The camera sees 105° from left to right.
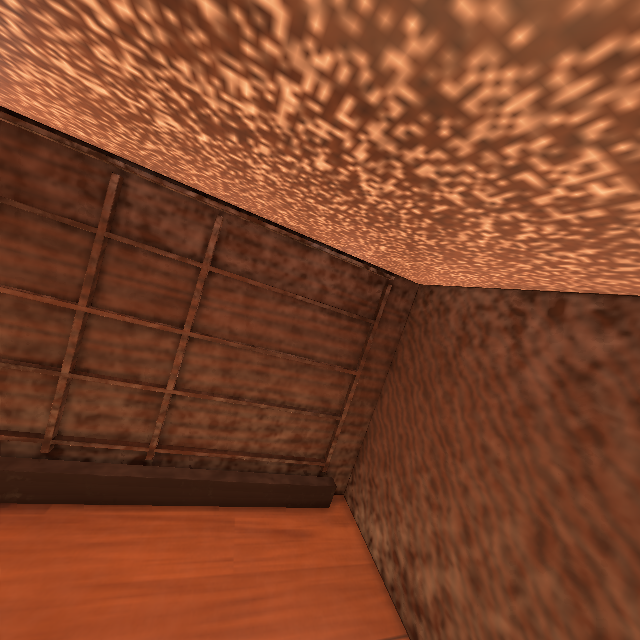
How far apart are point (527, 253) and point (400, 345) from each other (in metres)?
0.638

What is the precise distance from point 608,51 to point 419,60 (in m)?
0.113

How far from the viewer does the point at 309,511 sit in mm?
960

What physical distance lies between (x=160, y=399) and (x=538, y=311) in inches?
44.37

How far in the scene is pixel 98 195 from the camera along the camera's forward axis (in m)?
0.668

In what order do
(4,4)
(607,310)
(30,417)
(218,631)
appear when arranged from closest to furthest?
(4,4)
(607,310)
(218,631)
(30,417)

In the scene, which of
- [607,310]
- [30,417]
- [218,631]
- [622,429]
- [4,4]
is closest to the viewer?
[4,4]

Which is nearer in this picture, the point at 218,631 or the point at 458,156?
the point at 458,156

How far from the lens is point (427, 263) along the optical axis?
2.303 ft

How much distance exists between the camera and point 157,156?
1.876 ft

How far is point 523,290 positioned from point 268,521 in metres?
1.099

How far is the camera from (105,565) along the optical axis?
2.005ft

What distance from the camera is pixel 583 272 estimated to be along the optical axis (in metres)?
0.443

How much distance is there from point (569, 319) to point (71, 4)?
0.918 meters

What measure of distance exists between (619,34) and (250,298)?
812 millimetres

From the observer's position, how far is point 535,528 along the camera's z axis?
1.647ft

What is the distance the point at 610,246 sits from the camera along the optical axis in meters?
0.340

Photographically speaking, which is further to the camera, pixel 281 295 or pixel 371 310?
pixel 371 310

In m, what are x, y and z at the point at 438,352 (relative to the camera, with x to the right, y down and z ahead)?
(0.413, 0.113, 0.847)

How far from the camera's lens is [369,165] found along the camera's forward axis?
0.339 meters

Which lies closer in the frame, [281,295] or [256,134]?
[256,134]

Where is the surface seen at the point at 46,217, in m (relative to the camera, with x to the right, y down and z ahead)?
(-0.707, -0.265, 0.629)

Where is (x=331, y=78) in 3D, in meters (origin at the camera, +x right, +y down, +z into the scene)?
(0.011, -0.227, 0.228)
